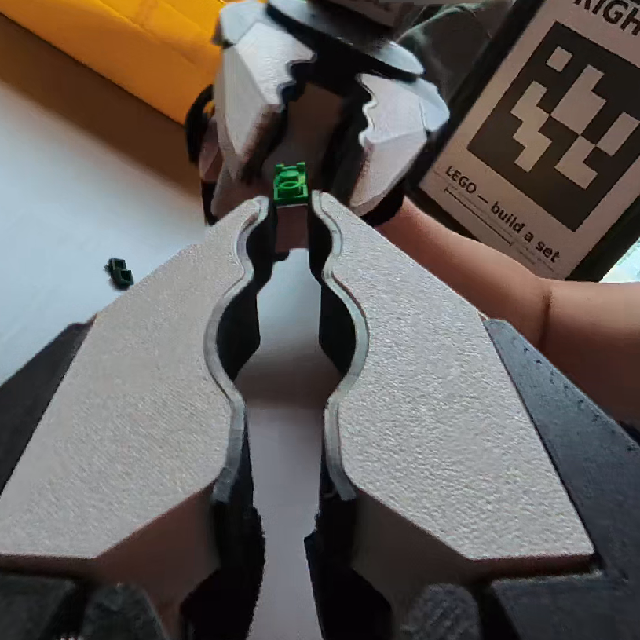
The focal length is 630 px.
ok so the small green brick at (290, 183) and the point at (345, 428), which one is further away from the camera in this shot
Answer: small green brick at (290, 183)
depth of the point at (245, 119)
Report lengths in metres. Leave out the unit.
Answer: 0.168
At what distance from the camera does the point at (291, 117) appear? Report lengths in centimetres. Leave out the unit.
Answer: 25.8
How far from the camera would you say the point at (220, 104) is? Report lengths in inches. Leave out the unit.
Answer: 7.2
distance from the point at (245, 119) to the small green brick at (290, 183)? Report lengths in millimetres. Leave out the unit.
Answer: 40
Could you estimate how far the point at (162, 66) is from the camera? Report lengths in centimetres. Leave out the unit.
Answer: 46.9
